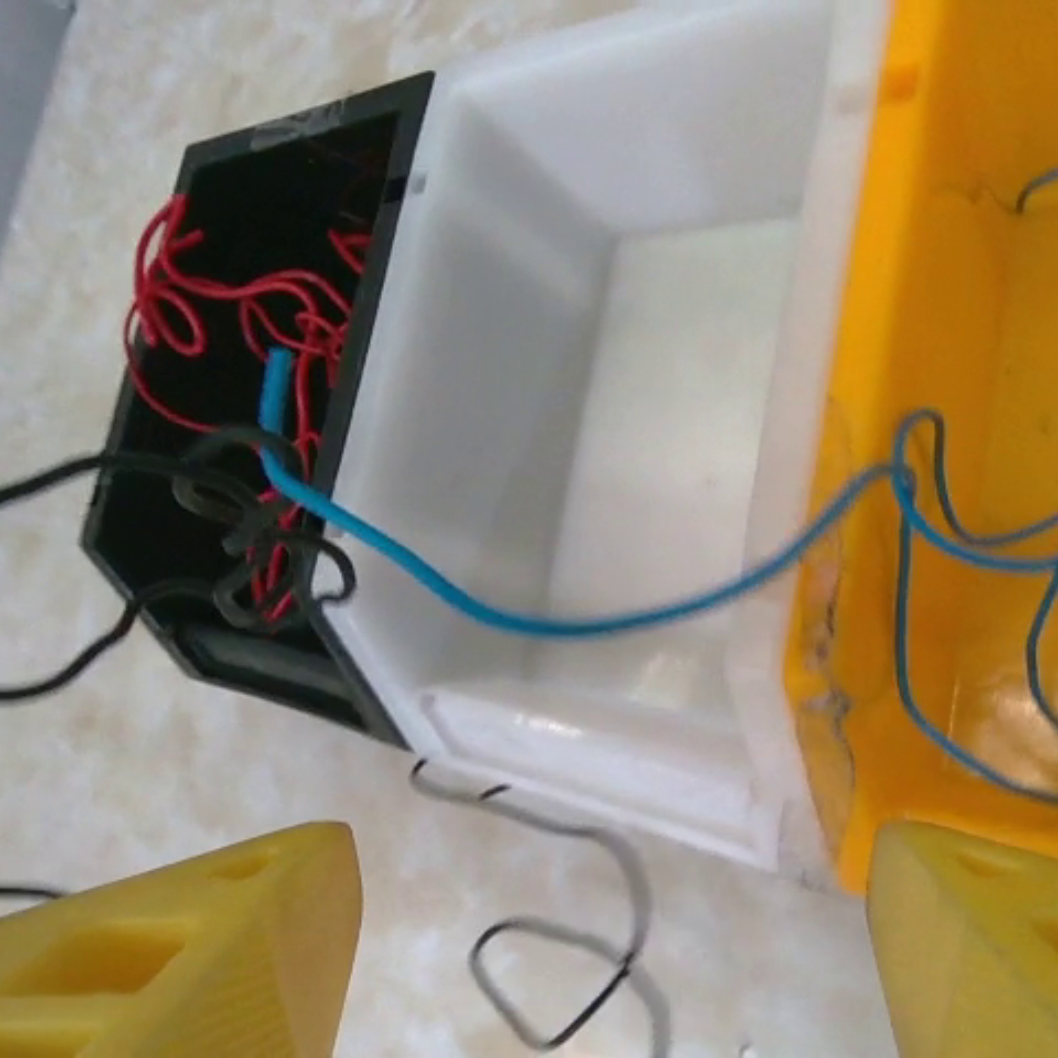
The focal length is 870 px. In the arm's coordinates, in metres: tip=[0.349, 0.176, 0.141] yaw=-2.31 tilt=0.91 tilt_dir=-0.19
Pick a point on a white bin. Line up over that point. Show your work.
White bin: pixel (591, 406)
Spot straight below the gripper: (850, 836)
Offset right in the image: about -0.087 m
Offset up in the image: about 0.124 m
Image right, in the arm's axes = (cos(yaw), sin(yaw)) = (cos(-2.31), sin(-2.31)) = (-0.674, -0.739)
Image up, in the arm's axes = (-sin(yaw), cos(yaw)) = (0.739, -0.674)
Move = offset right * image right + offset up * image up = -0.087 * (-0.674, -0.739) + 0.124 * (0.739, -0.674) = (0.150, -0.019) m
New position = tip + move = (0.349, 0.176) + (0.150, -0.019) = (0.499, 0.157) m
Length of the move = sqrt(0.150^2 + (-0.019)^2) = 0.151 m
Lined up already (within 0.02 m)? 0.151 >= 0.02, so no
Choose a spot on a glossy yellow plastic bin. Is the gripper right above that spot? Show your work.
Glossy yellow plastic bin: pixel (1008, 320)
Spot straight below the gripper: (850, 836)
Offset right in the image: about 0.033 m
Offset up in the image: about 0.115 m
Image right, in the arm's axes = (cos(yaw), sin(yaw)) = (cos(-2.31), sin(-2.31)) = (-0.674, -0.739)
Image up, in the arm's axes = (-sin(yaw), cos(yaw)) = (0.739, -0.674)
Move = offset right * image right + offset up * image up = 0.033 * (-0.674, -0.739) + 0.115 * (0.739, -0.674) = (0.063, -0.102) m
New position = tip + move = (0.349, 0.176) + (0.063, -0.102) = (0.412, 0.074) m
Length of the move = sqrt(0.063^2 + (-0.102)^2) = 0.120 m
Lined up (within 0.02 m)? 0.120 >= 0.02, so no
